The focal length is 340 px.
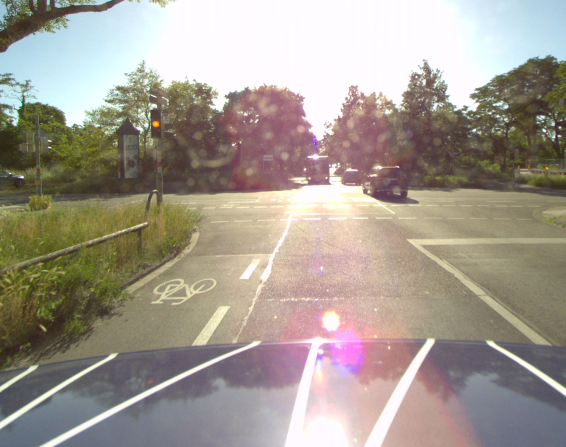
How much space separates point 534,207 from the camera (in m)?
11.2

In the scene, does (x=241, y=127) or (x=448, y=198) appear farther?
(x=241, y=127)

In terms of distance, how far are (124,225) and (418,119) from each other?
4438 centimetres

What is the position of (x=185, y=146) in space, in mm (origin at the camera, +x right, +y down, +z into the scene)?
(-10051, -8175, 35857)

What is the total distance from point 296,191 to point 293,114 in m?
22.6

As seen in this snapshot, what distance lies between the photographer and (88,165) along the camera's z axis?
132 ft

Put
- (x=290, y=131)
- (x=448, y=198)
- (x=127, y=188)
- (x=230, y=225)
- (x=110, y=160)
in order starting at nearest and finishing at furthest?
(x=230, y=225) → (x=448, y=198) → (x=127, y=188) → (x=110, y=160) → (x=290, y=131)

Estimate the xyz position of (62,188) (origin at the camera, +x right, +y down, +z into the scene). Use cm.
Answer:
(-1540, -261, 2545)

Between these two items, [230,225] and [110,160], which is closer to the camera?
[230,225]

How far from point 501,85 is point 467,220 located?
40754 millimetres

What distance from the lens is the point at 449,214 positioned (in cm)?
959

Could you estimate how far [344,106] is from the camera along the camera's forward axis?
5384cm

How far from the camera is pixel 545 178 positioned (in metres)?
24.0

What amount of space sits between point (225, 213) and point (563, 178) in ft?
81.3

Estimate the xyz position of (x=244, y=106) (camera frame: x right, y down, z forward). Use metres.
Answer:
(-4.54, -14.27, 40.13)

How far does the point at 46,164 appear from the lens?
3911 cm

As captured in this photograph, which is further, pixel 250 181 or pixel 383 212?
pixel 250 181

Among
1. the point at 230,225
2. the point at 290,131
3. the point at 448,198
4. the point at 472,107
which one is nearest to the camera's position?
the point at 230,225

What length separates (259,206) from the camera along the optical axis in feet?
48.3

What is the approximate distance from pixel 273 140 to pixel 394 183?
2594 cm

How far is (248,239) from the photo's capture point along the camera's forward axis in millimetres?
8170

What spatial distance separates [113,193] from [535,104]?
146 feet

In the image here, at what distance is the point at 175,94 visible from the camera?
3465cm
